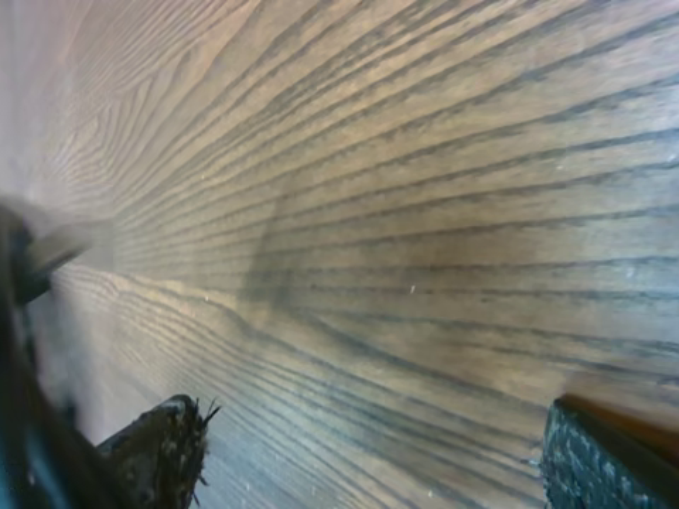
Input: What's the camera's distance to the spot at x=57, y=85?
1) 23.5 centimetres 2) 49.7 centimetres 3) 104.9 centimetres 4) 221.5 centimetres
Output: 2)
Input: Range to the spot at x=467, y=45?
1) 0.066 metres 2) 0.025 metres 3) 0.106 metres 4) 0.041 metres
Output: 3)
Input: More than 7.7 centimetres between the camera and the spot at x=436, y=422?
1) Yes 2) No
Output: 1)
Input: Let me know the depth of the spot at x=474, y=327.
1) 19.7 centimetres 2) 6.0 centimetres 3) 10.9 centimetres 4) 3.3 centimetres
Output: 3)
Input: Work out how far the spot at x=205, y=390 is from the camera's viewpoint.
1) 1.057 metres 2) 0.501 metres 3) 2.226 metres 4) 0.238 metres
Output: 4)
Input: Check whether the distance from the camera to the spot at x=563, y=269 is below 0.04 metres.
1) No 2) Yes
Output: 1)
